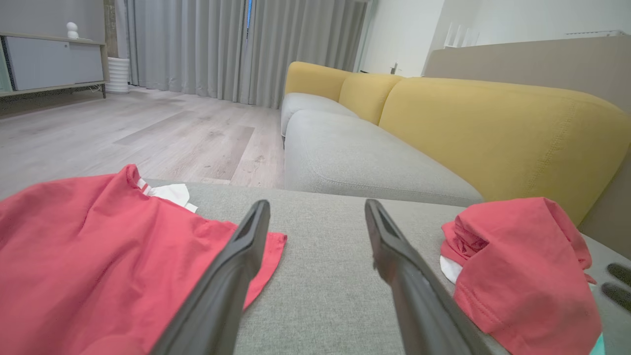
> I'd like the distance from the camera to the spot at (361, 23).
Around 3.16 m
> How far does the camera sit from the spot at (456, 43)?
Around 1.59 m
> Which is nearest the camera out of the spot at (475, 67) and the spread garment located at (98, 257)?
The spread garment located at (98, 257)
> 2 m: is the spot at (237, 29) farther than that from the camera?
Yep
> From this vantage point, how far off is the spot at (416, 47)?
Around 1.83 m
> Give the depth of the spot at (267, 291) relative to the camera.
Around 0.21 m
